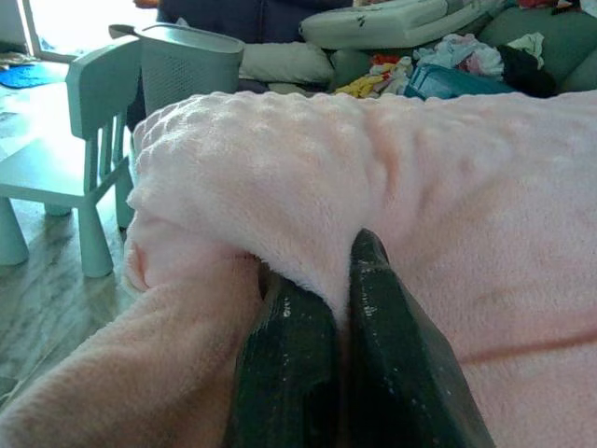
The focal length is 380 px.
### How far is it from the spot at pixel (520, 410) over to the spot at pixel (79, 269) in inches? Number only.
50.8

### What distance separates the spot at pixel (509, 428) from the camera in inches? Number only.
2.9

### Give the depth of the spot at pixel (320, 343) relative to the camera. Report lengths in inches. Number only.
2.4

### What is the distance between the camera and the spot at pixel (520, 410) in inches? Number only.
2.9

### How far away does the spot at pixel (79, 269) sit from the point where this was shot in inches? Number only.
44.9

### What distance separates the spot at pixel (426, 80) from the camera in inches? Number only.
46.8

### At what distance from the camera does the spot at pixel (437, 313) appear in inches? Number only.
3.6

